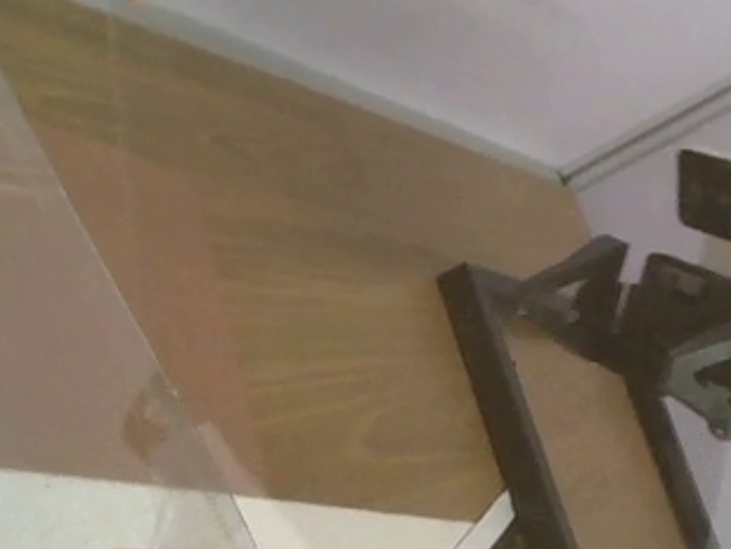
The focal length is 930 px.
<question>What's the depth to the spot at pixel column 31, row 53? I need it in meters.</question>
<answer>From the viewpoint of this photo, the spot at pixel column 31, row 53 is 0.416 m away.</answer>
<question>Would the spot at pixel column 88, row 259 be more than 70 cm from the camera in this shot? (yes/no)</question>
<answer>no</answer>
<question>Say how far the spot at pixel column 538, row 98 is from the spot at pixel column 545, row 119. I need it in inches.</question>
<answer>Measured in 3D, the distance from the spot at pixel column 538, row 98 to the spot at pixel column 545, row 119 is 2.1 in.</answer>
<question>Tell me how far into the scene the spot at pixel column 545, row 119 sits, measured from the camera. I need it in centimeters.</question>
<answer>The spot at pixel column 545, row 119 is at a depth of 84.9 cm.</answer>
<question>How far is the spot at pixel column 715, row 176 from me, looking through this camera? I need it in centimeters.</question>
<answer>From where the picture was taken, the spot at pixel column 715, row 176 is about 43.7 cm away.</answer>
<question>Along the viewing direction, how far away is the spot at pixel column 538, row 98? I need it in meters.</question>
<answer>From where the picture was taken, the spot at pixel column 538, row 98 is about 0.799 m away.</answer>
